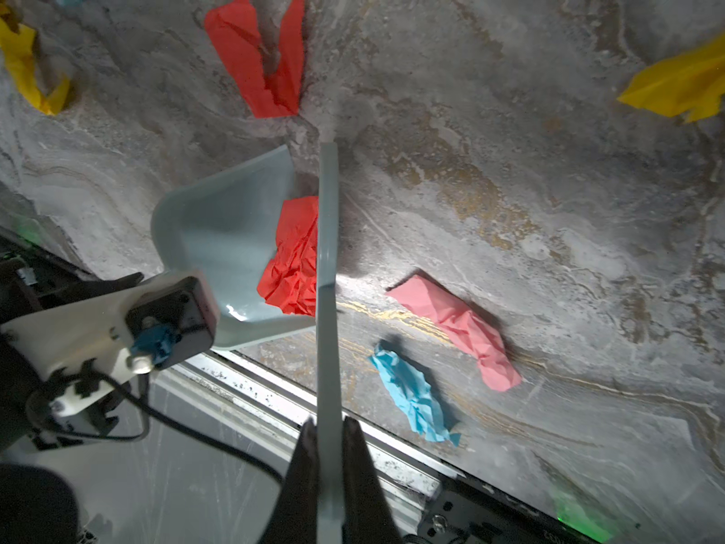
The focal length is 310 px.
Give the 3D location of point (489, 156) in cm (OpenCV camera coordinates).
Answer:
(7.4, -6.5, 19.0)

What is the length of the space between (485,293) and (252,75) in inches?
7.85

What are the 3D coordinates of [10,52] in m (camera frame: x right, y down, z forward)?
(-0.310, -0.181, 0.230)

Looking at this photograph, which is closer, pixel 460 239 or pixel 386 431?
pixel 460 239

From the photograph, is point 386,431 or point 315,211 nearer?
point 315,211

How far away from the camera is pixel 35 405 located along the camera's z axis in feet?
0.443

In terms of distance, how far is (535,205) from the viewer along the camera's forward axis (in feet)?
0.632

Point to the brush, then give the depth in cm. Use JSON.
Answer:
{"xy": [327, 282], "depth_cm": 11.4}

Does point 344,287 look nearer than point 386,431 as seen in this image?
Yes

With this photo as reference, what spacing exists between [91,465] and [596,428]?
0.630 metres

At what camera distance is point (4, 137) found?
0.921 feet

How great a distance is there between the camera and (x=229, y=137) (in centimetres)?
22.4

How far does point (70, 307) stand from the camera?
0.444 feet

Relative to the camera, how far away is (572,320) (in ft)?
0.684

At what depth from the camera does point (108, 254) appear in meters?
0.293

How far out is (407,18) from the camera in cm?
17.7

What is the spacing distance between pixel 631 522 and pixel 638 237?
19.3 centimetres

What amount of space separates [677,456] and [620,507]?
2.07 inches
